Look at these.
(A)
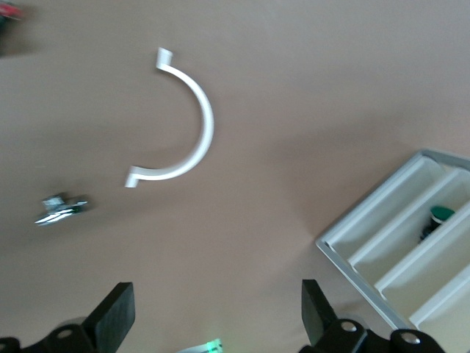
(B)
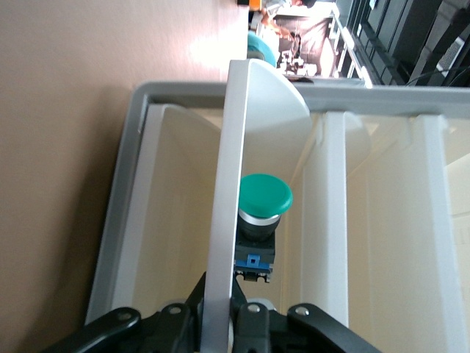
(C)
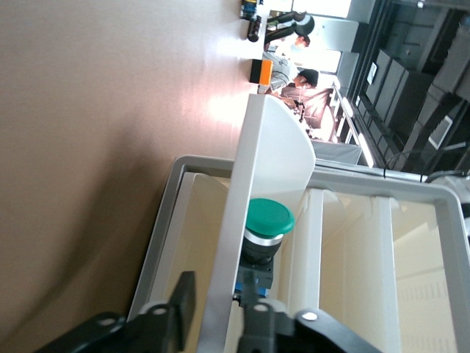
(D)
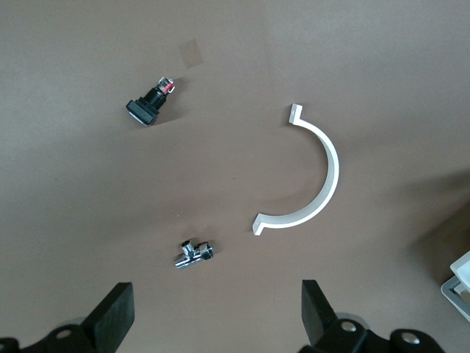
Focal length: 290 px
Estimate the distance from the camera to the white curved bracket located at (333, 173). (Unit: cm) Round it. 40
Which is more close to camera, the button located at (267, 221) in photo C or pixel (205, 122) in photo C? button located at (267, 221) in photo C
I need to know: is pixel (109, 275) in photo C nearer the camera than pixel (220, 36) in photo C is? yes
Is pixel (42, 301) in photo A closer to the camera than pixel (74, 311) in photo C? no
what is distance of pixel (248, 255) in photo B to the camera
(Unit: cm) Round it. 22
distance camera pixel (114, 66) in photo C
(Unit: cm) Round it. 16
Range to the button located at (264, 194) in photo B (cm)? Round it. 19
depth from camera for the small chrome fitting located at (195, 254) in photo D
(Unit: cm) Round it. 43
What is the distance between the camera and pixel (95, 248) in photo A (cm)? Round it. 45
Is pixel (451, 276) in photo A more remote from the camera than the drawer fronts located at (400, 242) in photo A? no
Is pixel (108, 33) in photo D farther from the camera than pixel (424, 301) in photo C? yes
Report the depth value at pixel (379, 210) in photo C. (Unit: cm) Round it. 28
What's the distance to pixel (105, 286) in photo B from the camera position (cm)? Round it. 18
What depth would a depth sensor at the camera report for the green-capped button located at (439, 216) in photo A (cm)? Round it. 48
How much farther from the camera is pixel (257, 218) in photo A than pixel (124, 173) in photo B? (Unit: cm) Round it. 31
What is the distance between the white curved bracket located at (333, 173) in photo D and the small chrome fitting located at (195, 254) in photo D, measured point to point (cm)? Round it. 24
